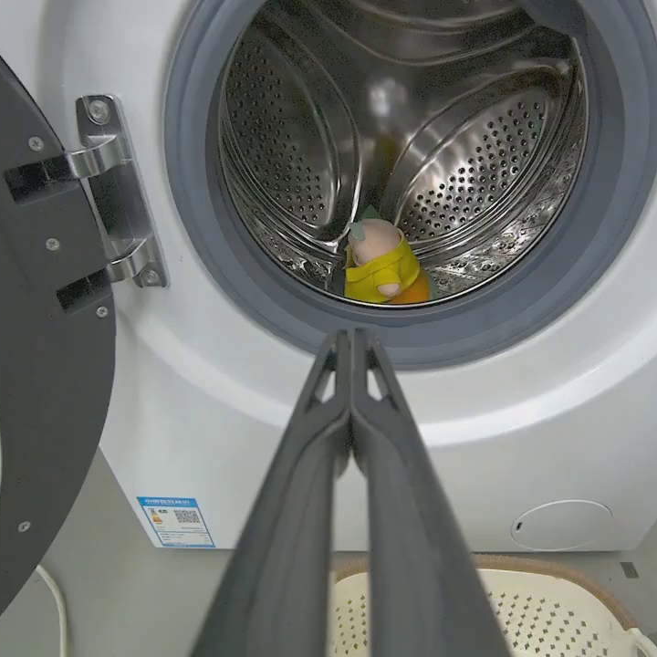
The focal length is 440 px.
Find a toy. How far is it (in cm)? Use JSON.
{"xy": [384, 272], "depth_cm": 53.2}
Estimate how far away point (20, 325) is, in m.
0.262
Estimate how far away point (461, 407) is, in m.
0.431
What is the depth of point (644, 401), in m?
0.395
